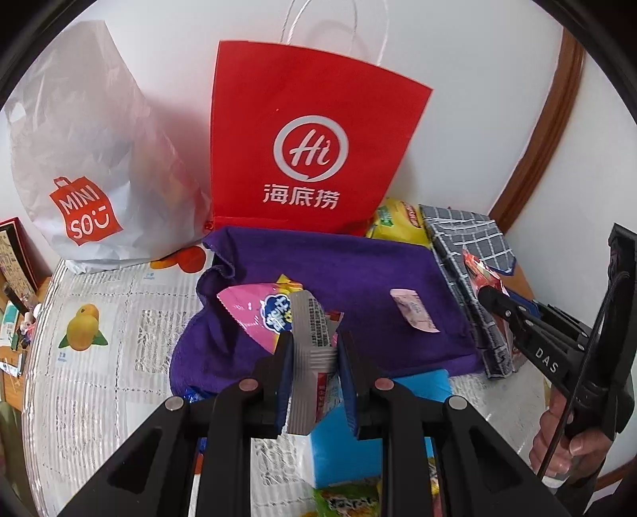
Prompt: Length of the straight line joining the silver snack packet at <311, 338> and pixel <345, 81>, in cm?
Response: 23.8 centimeters

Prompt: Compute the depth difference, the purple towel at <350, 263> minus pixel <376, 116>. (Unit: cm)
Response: 14.2 centimeters

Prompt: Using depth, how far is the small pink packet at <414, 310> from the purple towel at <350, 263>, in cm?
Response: 11.8 centimeters

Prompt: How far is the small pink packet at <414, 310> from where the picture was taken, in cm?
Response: 30.3 centimeters

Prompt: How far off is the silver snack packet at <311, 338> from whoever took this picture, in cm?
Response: 11.7 centimeters

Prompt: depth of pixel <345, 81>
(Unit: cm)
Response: 18.6 centimeters

